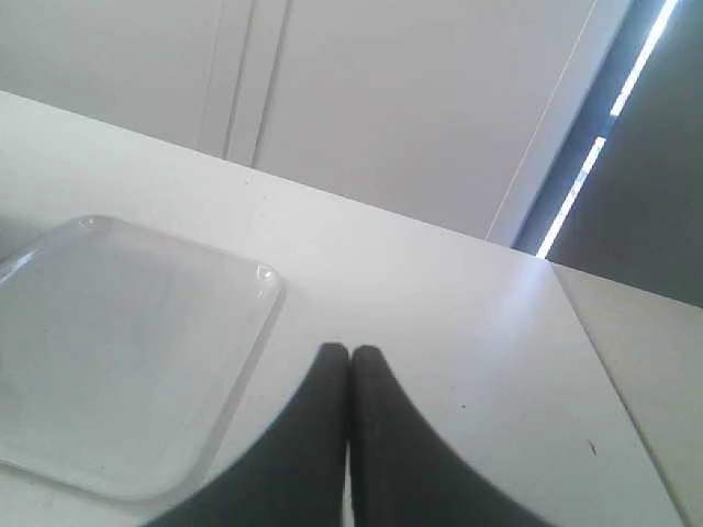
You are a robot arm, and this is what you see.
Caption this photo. A pale tray sits on a white surface in front of a robot gripper.
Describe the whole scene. A shallow, pale tray with rounded corners rests on the left of a mostly bare white surface. Dark gripper fingers reach in from the bottom edge. Behind the surface are plain light grey panels, with a bright, broken strip of light and a darker panel at the upper right.
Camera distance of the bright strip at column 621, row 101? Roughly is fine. Roughly 0.69 meters.
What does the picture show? It shows a wrist-camera view of a white tabletop with a shallow, pale tray on the left and dark gripper fingers at the bottom.
